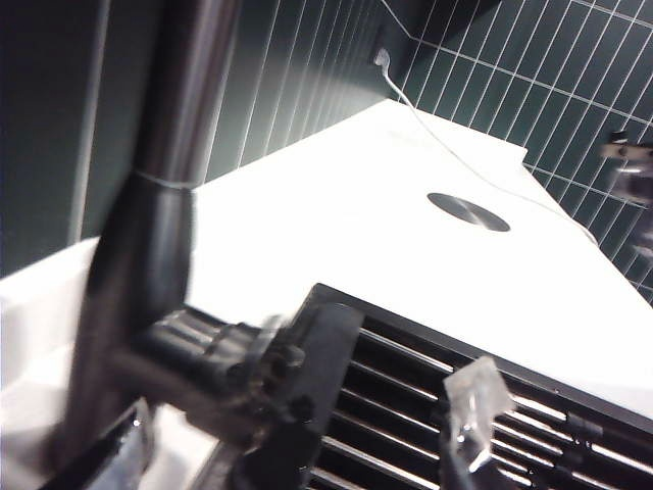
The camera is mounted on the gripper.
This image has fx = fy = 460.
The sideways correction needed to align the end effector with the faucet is 50 millimetres left.
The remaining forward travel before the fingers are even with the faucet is 85 millimetres.
